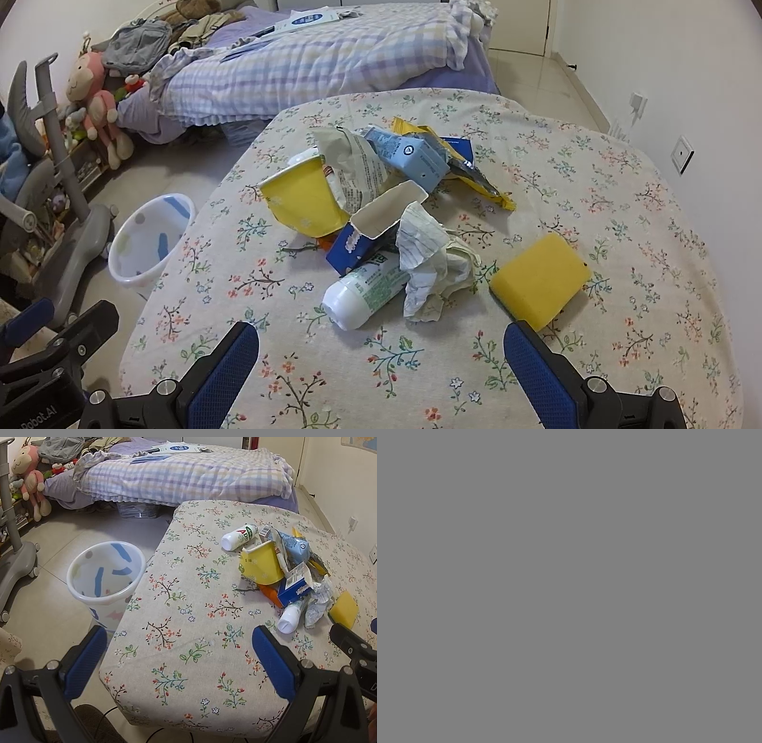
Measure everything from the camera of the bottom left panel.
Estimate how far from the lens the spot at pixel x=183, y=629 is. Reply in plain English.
I'd say 253mm.
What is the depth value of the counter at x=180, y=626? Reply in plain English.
It's 255mm away.
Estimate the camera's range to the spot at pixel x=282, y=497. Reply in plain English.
I'd estimate 505mm.
